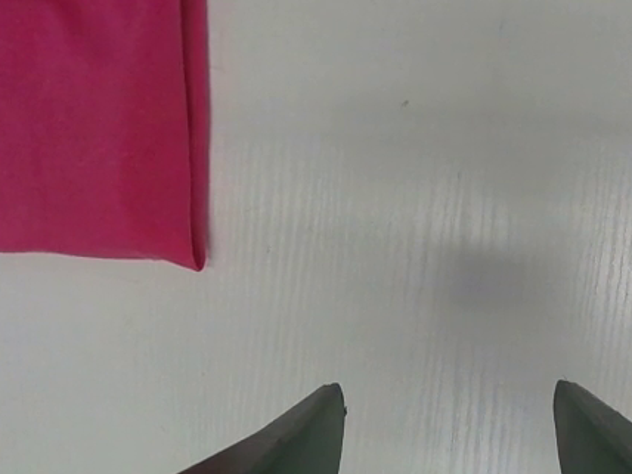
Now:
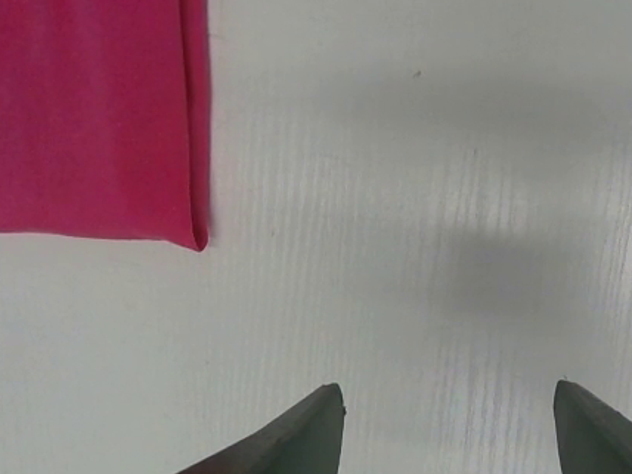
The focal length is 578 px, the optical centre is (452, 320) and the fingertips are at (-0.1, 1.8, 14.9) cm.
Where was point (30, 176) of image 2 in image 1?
[35, 200]
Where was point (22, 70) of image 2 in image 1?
[32, 102]
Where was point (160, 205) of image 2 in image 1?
[161, 227]
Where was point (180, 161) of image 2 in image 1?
[181, 185]
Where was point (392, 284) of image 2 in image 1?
[381, 298]
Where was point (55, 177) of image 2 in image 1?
[59, 202]
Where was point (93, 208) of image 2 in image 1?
[96, 230]
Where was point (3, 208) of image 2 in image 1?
[7, 231]
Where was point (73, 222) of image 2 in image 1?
[75, 243]
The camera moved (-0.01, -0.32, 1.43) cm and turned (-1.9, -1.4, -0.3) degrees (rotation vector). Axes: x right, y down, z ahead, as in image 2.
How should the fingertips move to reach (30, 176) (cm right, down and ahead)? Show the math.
Match in image 1: (35, 200)
Lens distortion: small
With the camera's turn undone = (35, 200) rotated by (1.9, 1.4, 0.3) degrees = (54, 180)
Disparity in x = 54 - 30 = 24 px
Pixels from centre = 54 - 452 = -398 px
Depth = (focal length * move right - pixels from centre * move ahead) / disparity = (578 * (-0.01) - (-398) * 1.43) / 24 = (-5.78 - (-569.14)) / 24 = 563.36 / 24 = 23.5 cm
Right of the camera: about -17.4 cm
Down from the camera: about -5.9 cm
Offset = (right, down, depth) - fingertips = (-17.4, -5.9, 23.5) - (-0.1, 1.8, 14.9) = (-17.3, -7.7, 8.6) cm
If I closed now, would that point be between the fingertips? no
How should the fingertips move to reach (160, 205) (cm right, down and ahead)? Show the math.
Match in image 1: (161, 227)
Lens distortion: small
With the camera's turn undone = (161, 227) rotated by (1.9, 1.4, 0.3) degrees = (177, 207)
Disparity in x = 177 - 160 = 17 px
Pixels from centre = 177 - 452 = -275 px
Depth = (focal length * move right - pixels from centre * move ahead) / disparity = (578 * (-0.01) - (-275) * 1.43) / 17 = (-5.78 - (-393.25)) / 17 = 387.47 / 17 = 22.8 cm
Right of the camera = (x - centre x) * depth / focal length = (160 - 452) * 22.8 / 578 = -11.5 cm
Down from the camera = (y - centre y) * depth / focal length = (205 - 320) * 22.8 / 578 = -4.5 cm
Offset = (right, down, depth) - fingertips = (-11.5, -4.5, 22.8) - (-0.1, 1.8, 14.9) = (-11.4, -6.3, 7.9) cm
If I closed now, would that point be between the fingertips? no
